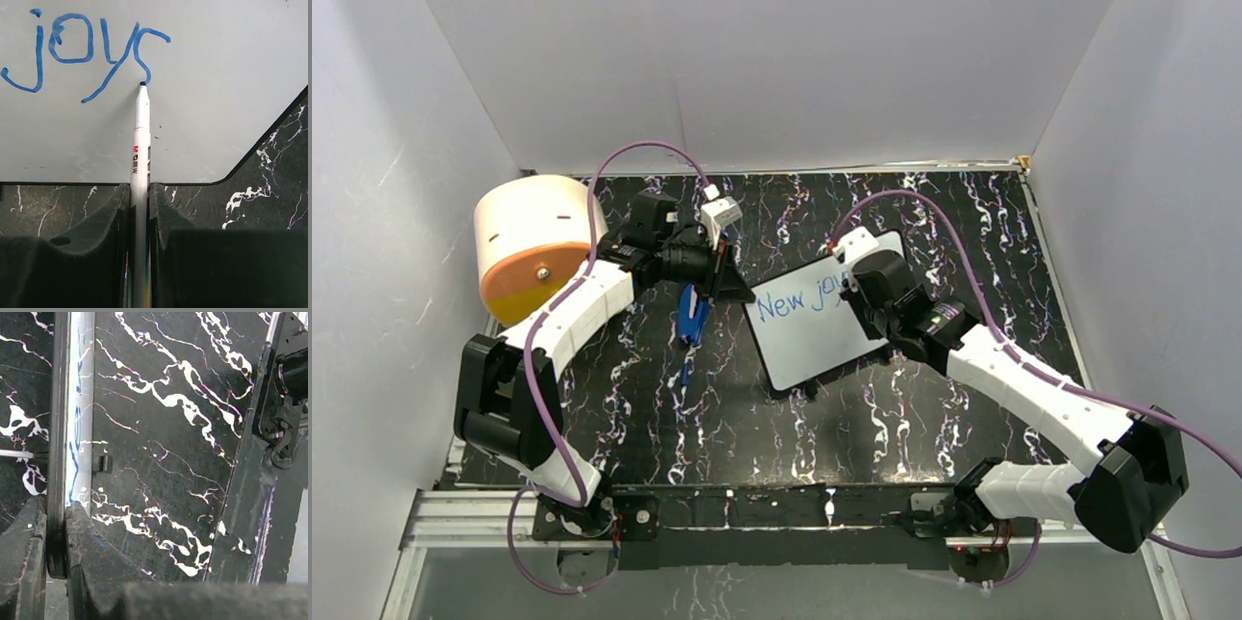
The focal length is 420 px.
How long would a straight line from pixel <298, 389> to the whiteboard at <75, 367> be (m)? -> 0.456 metres
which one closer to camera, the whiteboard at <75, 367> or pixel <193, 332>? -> The whiteboard at <75, 367>
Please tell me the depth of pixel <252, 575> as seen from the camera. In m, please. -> 0.480 metres
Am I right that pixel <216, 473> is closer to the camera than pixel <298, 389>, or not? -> Yes
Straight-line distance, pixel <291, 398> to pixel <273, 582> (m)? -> 0.223 metres
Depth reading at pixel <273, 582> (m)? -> 0.500 metres
